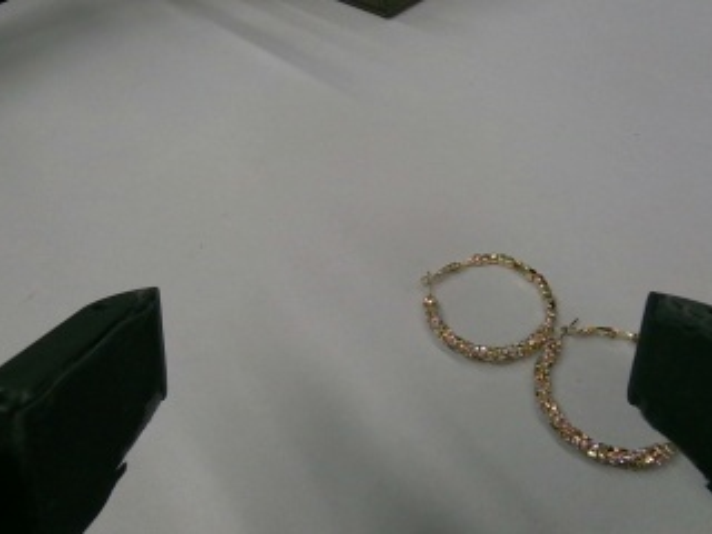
Prompt: Find how much deeper the spot at (299,52) is than the earrings near (490,308) in this image. (Unit: centimeters) Leave out the unit.
Response: 13.2

Prompt: What's the distance to the spot at (334,310) from the camera position? (Unit: centimeters) Leave out the unit.
Response: 17.4

Prompt: Distance of the spot at (352,341) relative to the earrings near (490,308)? (Unit: centimeters) Leave out the unit.
Response: 4.8

Prompt: How far is the spot at (670,167) from me, looking through this camera? (Unit: centimeters) Leave out the unit.
Response: 18.8

Prompt: What is the distance between the camera and the spot at (7,199)? (Unit: centimeters) Leave out the unit.
Response: 25.3

Prompt: In this picture, how far from the camera is the spot at (517,85)? (Unit: centimeters) Leave out the unit.
Response: 23.7

Prompt: Check which of the spot at (352,341) and the spot at (130,136) is farther from the camera.
Response: spot at (130,136)

